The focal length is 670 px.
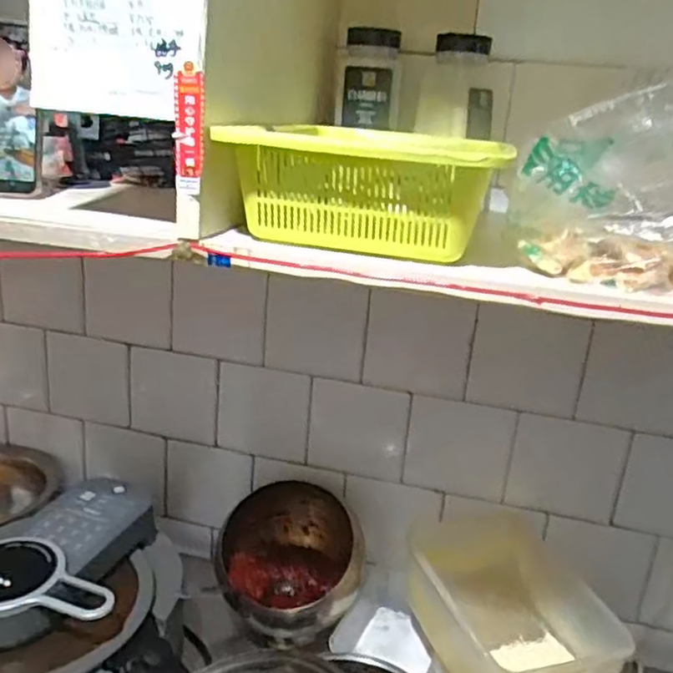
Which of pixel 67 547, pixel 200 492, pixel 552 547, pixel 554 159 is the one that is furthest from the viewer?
pixel 200 492

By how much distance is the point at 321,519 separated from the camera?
110.1 centimetres

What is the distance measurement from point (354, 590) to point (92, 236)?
64.4 cm

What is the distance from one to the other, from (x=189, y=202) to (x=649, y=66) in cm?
53.4

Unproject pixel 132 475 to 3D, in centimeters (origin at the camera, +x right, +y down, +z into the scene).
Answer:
(-35.1, 23.9, 114.5)

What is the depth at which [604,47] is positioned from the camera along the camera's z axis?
75.5cm

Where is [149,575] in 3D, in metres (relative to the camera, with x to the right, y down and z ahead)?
(-0.237, 0.303, 0.843)

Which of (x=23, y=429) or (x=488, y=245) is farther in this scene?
(x=23, y=429)

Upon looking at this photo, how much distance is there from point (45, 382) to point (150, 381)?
204 mm

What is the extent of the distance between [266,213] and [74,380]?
0.72m

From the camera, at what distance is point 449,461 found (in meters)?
1.02

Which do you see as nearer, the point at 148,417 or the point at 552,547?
the point at 552,547

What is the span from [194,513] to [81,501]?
26.3 centimetres

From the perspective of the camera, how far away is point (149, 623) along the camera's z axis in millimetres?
768

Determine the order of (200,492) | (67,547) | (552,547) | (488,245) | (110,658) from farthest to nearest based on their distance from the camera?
(200,492) → (552,547) → (67,547) → (110,658) → (488,245)

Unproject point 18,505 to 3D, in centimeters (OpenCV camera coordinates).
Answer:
(-54.2, 28.8, 113.5)

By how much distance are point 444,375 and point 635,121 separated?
50.9 centimetres

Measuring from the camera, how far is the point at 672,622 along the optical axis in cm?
100.7

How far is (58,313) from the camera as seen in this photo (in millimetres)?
1105

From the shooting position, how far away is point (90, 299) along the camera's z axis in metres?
1.08

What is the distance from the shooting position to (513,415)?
976 mm

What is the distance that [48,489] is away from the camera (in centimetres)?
114.8
